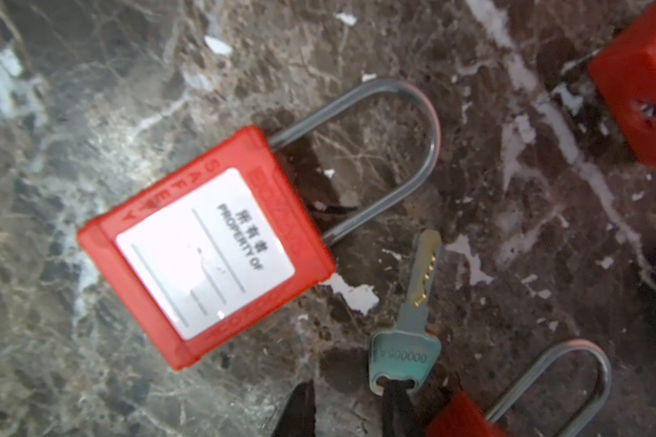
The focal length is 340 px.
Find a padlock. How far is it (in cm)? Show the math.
Position in the image: (211, 248)
Edge pixels: (124, 303), (432, 107)
Apparent size = √((432 − 124)² + (303 − 107)²) = 365 px
Physical size ≈ 9.1 cm
Distance = focal length × physical size ÷ apparent size = 340 × 9.1 ÷ 365 = 8.5 cm
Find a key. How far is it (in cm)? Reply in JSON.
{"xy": [405, 350], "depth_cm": 11.0}
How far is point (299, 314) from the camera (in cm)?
10.4
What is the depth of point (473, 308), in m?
0.11
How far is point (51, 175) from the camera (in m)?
0.09
